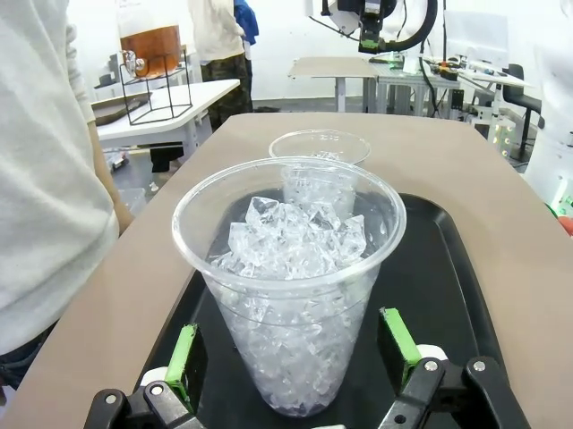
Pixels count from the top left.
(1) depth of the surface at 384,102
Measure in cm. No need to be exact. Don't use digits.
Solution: two hundred fifteen centimetres
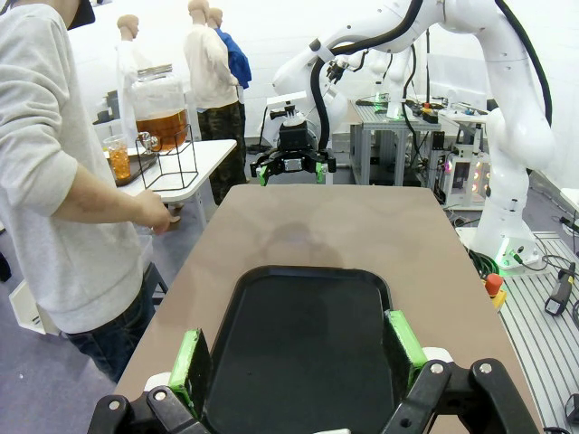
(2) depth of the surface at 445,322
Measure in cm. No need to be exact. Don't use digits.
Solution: forty-nine centimetres
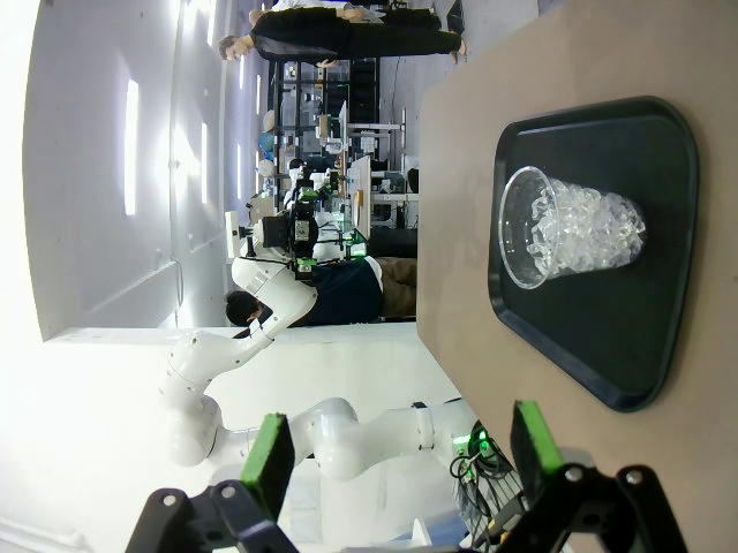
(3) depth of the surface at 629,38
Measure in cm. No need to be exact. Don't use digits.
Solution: twenty-eight centimetres
